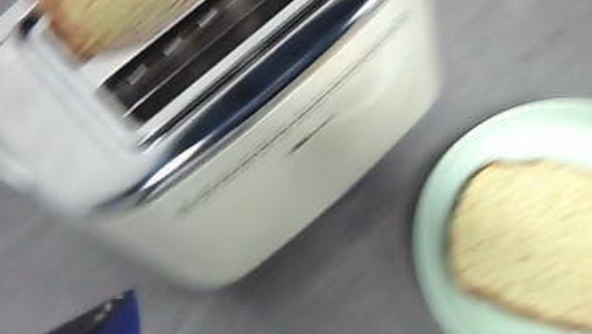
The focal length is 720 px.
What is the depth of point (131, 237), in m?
0.38
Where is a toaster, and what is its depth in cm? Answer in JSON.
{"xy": [193, 144], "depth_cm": 35.0}
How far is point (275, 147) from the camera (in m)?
0.39
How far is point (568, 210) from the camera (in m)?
0.48
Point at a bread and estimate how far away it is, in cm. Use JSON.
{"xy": [548, 237], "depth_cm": 47.8}
